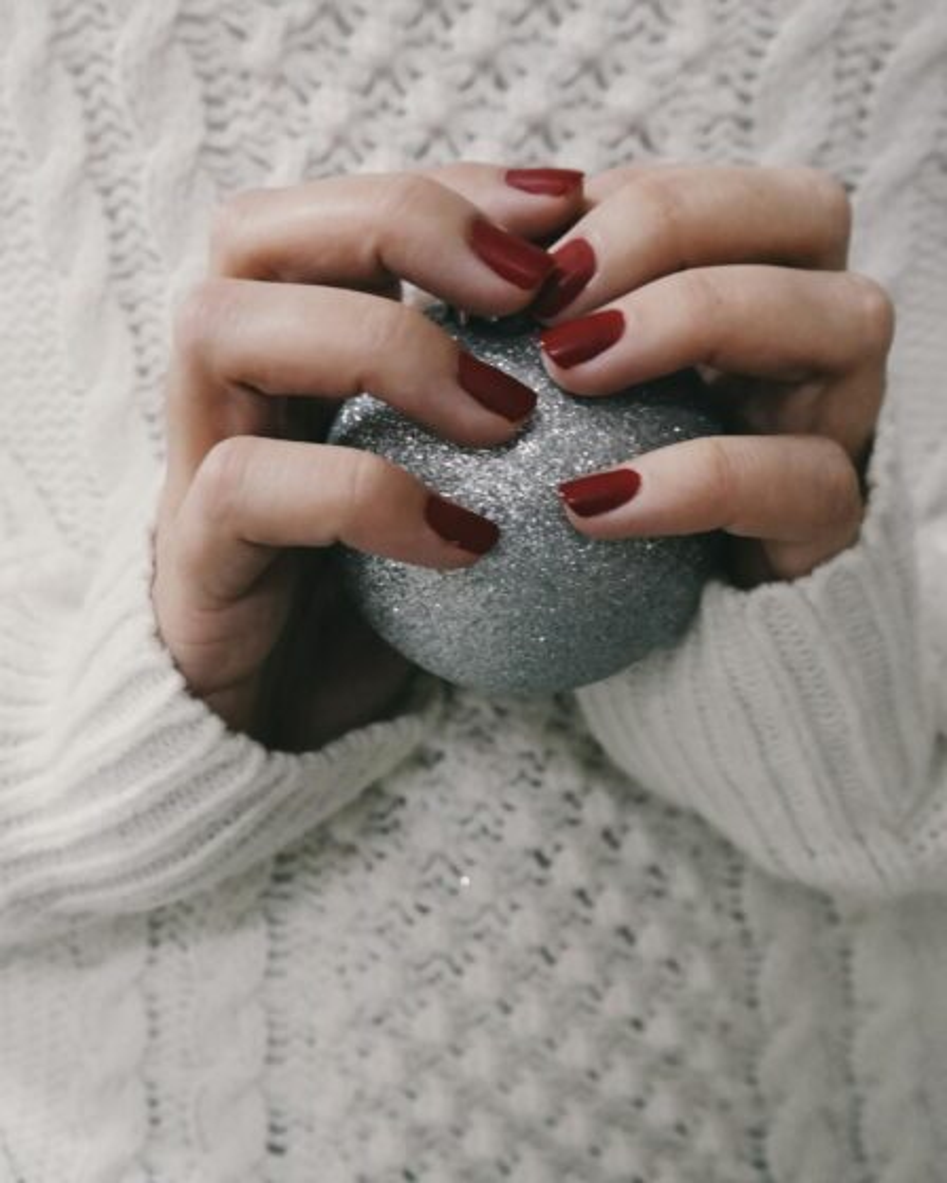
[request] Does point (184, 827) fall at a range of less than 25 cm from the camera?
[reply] nope
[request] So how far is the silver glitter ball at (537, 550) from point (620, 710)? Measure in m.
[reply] around 0.088 m
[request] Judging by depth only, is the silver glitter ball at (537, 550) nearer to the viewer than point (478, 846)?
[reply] yep
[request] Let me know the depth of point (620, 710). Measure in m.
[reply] around 0.424 m
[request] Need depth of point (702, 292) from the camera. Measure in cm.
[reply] around 34.3 cm
